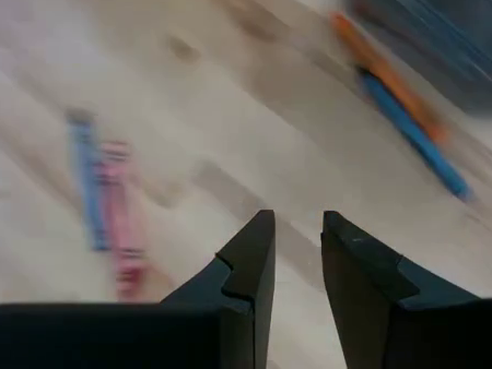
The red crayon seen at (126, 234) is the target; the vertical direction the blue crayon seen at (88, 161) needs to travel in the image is down.
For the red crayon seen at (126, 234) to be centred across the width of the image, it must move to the right.
